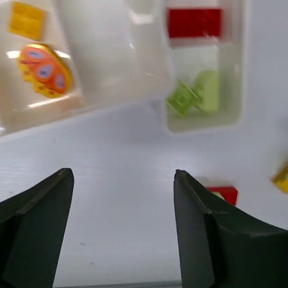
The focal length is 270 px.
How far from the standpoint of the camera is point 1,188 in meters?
0.354

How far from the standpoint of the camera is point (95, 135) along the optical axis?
0.356 meters

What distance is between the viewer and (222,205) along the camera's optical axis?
0.095 meters

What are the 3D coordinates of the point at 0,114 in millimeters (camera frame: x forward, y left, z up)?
(298, 162, 33)

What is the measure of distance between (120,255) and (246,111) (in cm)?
29.1

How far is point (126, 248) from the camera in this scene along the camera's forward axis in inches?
16.77

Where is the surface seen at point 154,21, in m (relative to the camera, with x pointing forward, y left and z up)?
(0.271, -0.010, 0.122)

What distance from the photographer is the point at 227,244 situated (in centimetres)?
5.9

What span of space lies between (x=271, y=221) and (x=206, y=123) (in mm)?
250

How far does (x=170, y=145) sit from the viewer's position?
1.253 feet

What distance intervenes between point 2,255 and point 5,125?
0.878ft

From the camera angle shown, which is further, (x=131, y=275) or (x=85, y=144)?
(x=131, y=275)

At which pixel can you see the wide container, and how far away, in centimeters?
[95,60], 32.5 centimeters

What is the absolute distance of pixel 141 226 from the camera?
0.418 m

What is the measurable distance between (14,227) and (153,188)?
1.079ft

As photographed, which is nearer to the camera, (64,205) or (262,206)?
(64,205)

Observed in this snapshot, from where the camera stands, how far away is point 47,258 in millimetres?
107

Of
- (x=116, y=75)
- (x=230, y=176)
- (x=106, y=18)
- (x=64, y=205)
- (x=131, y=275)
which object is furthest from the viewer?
(x=131, y=275)

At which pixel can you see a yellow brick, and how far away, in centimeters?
(27, 20), 27.7 centimeters
